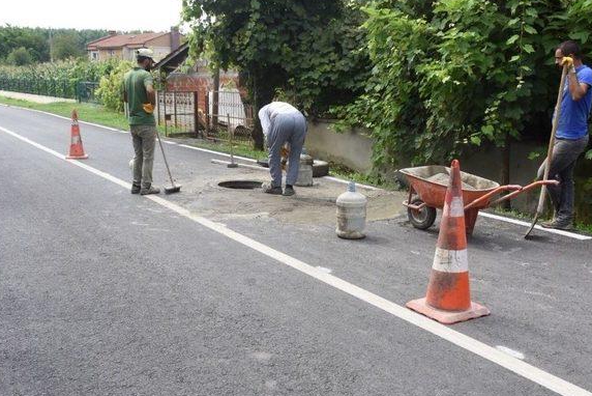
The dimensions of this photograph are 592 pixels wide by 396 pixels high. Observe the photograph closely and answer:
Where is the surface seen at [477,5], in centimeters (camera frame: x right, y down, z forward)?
(231, -244, 808)

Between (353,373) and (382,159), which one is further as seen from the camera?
(382,159)

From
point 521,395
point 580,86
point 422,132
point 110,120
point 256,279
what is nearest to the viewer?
point 521,395

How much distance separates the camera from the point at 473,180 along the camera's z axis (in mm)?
7206

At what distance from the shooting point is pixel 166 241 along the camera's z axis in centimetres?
659

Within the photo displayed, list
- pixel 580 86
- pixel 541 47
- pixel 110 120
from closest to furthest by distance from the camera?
pixel 580 86, pixel 541 47, pixel 110 120

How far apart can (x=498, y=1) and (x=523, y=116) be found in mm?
1518

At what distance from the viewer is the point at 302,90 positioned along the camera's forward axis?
13.6m

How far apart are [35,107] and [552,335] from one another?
122 feet

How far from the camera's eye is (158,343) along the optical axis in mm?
4016

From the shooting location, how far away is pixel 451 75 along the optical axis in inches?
324

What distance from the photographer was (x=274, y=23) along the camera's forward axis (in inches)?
573

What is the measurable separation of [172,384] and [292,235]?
3.54m

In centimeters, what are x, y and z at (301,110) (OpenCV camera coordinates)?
(12, -193, 1391)

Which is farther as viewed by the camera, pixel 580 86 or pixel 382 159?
pixel 382 159

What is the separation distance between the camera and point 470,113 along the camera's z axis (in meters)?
8.80

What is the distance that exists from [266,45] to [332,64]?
6.19 ft

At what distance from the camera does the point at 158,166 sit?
40.7ft

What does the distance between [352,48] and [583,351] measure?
10154mm

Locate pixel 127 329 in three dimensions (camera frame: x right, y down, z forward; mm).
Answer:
(-1145, 891, 4251)

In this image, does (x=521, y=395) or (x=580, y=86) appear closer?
(x=521, y=395)

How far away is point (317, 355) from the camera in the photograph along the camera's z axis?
3.85m

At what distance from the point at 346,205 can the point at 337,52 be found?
765 centimetres
